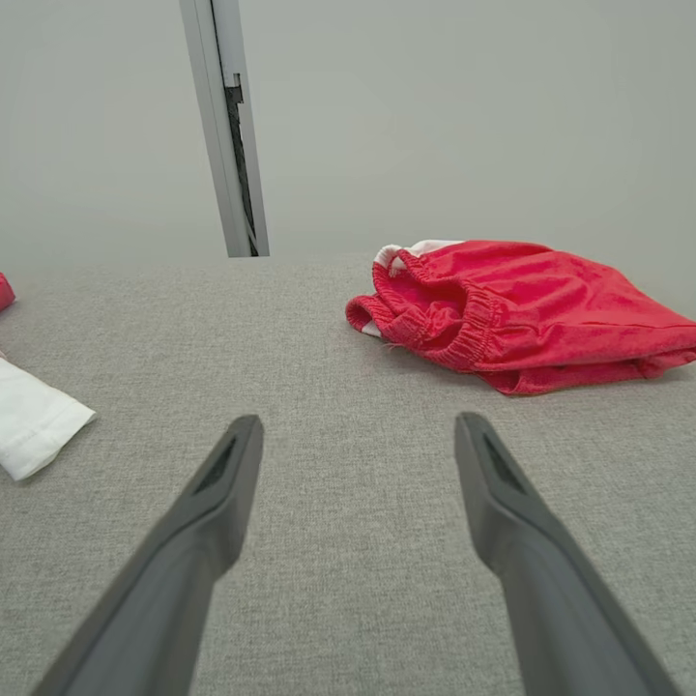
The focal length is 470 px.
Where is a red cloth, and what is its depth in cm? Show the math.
Position in the image: (508, 310)
Endpoints: (373, 267), (668, 368)
Size in the image = √((668 - 373)² + (368 - 267)²) = 312 px
Physical size ≈ 18.3 cm
Distance from the camera = focal length · physical size / size in the image = 470 · 18.3 / 312 = 27.6 cm
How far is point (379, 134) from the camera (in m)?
0.547
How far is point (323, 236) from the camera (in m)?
0.606
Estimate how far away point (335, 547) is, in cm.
19.1
